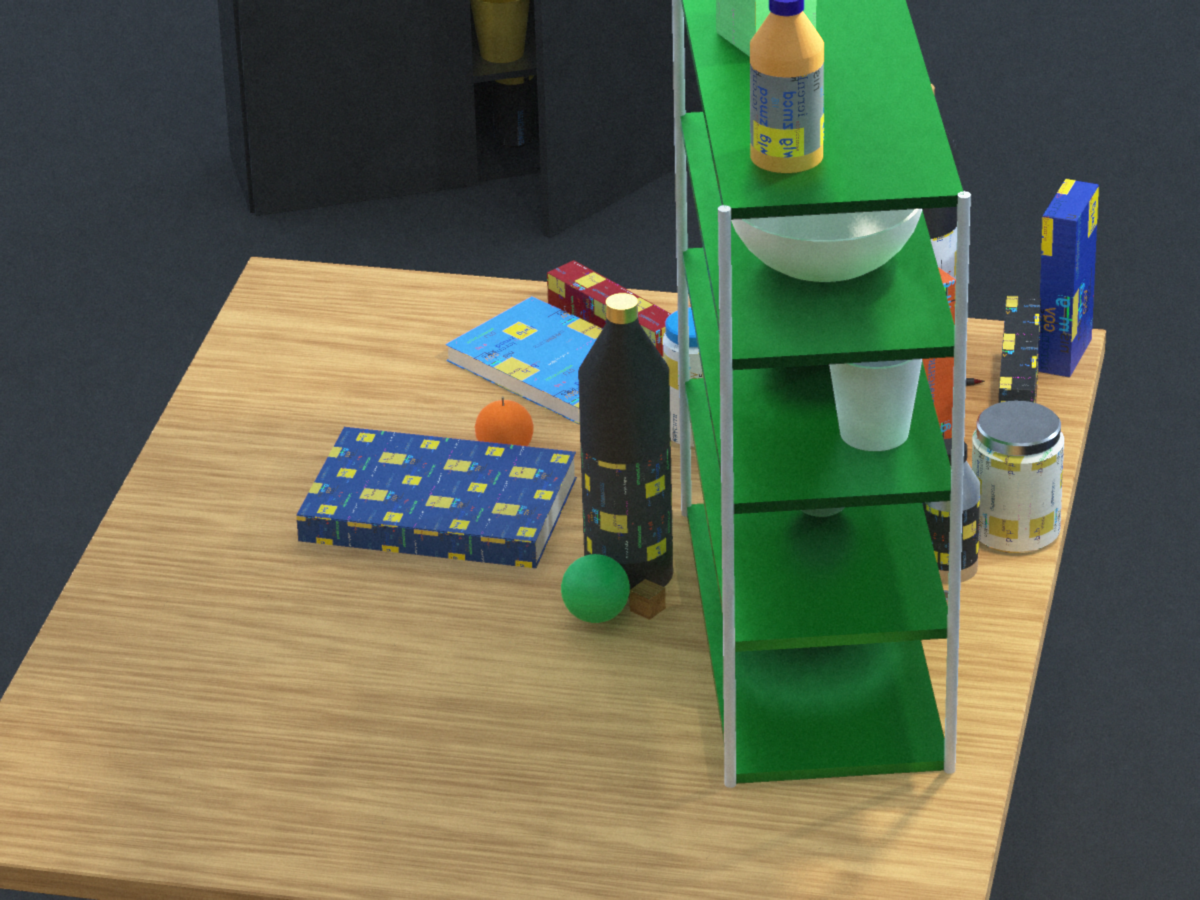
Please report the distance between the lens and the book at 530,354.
It's 4.40 metres away.
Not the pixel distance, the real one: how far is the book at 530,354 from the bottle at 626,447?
Looks like 0.47 metres.
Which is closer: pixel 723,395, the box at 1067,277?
Pixel 723,395 is nearer the lens.
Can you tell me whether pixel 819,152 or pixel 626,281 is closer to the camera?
Pretty sure it's pixel 819,152.
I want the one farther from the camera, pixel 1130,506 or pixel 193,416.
Pixel 1130,506 is further away.
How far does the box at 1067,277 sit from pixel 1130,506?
I get 1.04 metres.
